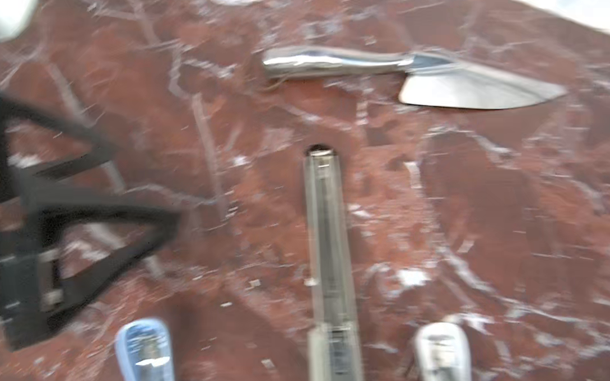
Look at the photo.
Which object has the greater depth, the surface at (484, 33) or the surface at (574, 191)? The surface at (484, 33)
Determine whether the surface at (358, 133) or the surface at (430, 312) is closer to the camera. The surface at (430, 312)
Estimate the real-world distance between the surface at (430, 312) and the surface at (507, 70). About 269 mm
Farther one, the surface at (56, 191) or the surface at (507, 70)? The surface at (507, 70)
